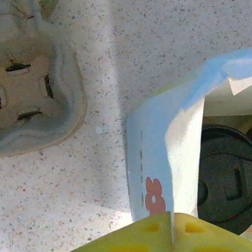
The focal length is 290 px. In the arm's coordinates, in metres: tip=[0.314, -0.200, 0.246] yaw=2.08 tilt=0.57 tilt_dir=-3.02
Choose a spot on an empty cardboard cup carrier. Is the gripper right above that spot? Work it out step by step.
Empty cardboard cup carrier: at (3, 55)
Spot straight below the gripper: (123, 164)
Gap right in the image ≈ -0.106 m
Gap up in the image ≈ 0.099 m
Image right, in the arm's axes = (cos(yaw), sin(yaw)) = (cos(2.08), sin(2.08)) = (-0.487, 0.873)
Image up, in the arm's axes = (-sin(yaw), cos(yaw)) = (-0.873, -0.487)
Move = gap right * image right + gap up * image up = -0.106 * (-0.487, 0.873) + 0.099 * (-0.873, -0.487) = (-0.035, -0.141) m
New position = tip + move = (0.314, -0.200) + (-0.035, -0.141) = (0.279, -0.341) m
Distance to move = sqrt((-0.035)^2 + (-0.141)^2) = 0.145 m
Lined up (within 0.02 m)? 0.145 >= 0.02, so no
